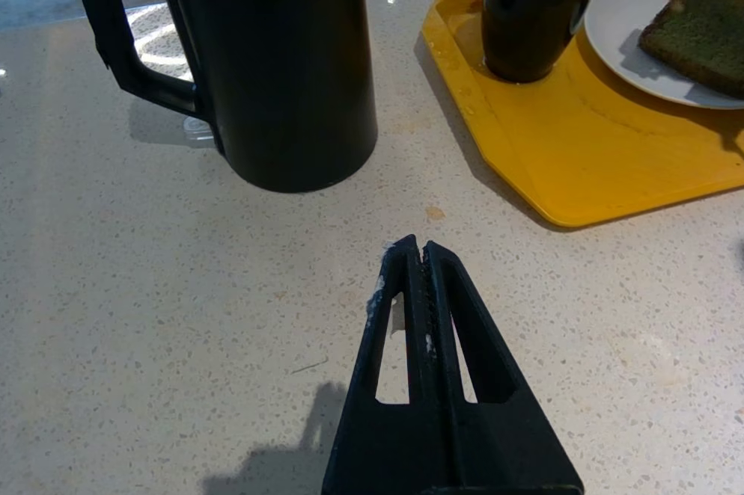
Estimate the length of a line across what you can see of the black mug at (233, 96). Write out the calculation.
Real size ≈ 17.3 cm
Edge pixels: (137, 96), (373, 96)
Apparent size = 373 - 137 = 236 px
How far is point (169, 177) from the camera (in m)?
0.403
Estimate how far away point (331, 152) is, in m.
0.369
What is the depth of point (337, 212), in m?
0.384
